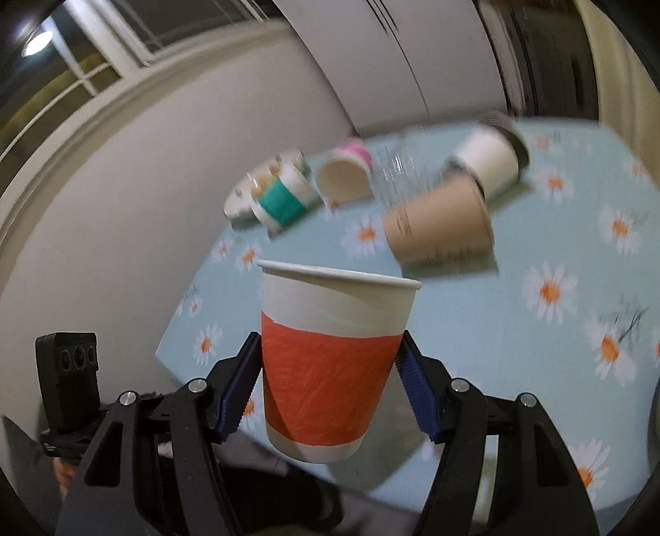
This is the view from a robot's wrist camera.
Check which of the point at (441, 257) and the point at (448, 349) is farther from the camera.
The point at (441, 257)
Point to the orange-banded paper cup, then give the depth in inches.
(332, 363), 3 inches
